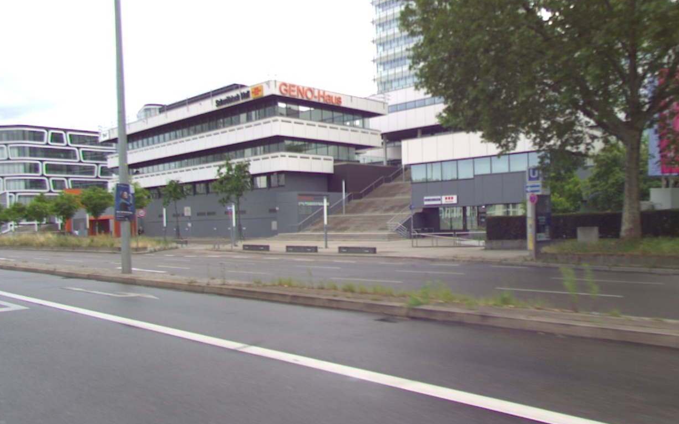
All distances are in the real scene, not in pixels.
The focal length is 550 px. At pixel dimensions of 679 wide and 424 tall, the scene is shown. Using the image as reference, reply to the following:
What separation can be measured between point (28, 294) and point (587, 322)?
14.3 metres

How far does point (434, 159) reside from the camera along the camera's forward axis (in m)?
51.3

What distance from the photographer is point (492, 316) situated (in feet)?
26.3

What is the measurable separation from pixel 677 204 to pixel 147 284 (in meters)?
22.1

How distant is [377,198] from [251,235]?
16722 mm

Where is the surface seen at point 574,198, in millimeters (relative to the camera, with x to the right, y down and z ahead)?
(14873, -889, 33851)

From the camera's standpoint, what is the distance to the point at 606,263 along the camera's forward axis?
60.1ft

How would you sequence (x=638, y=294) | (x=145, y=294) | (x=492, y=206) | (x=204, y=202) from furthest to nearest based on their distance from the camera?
(x=204, y=202) → (x=492, y=206) → (x=145, y=294) → (x=638, y=294)

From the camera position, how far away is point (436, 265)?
24566 millimetres

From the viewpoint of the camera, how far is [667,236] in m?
23.1

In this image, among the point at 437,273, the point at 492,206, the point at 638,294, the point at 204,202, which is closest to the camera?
the point at 638,294

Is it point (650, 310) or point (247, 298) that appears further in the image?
point (247, 298)

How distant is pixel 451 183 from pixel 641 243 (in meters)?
31.7

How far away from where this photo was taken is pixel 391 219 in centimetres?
5570

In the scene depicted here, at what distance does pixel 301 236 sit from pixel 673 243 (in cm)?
4238

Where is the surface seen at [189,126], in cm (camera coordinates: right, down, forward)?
(-2067, -1160, 7974)

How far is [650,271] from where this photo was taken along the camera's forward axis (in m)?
16.5

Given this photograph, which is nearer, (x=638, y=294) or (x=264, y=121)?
(x=638, y=294)

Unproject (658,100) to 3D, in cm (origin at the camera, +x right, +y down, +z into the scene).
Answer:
(1101, -378, 1825)

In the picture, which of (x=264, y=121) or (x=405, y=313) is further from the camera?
(x=264, y=121)

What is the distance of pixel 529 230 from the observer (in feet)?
78.6

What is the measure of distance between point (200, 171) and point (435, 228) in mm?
37160

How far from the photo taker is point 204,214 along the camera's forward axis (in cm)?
7942
